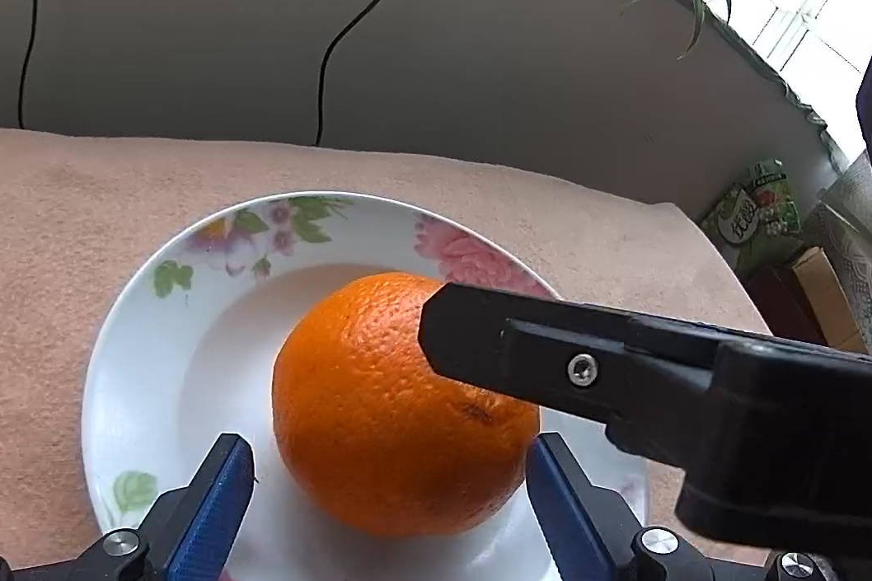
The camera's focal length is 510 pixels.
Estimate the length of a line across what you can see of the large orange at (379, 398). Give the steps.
True span ≈ 6.9 cm
Edge pixels: (310, 309), (478, 523)
Span in the image = √((478 - 310)² + (523 - 309)²) = 272 px
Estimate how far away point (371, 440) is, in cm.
10.6
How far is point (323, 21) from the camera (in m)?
0.330
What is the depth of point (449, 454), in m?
0.106
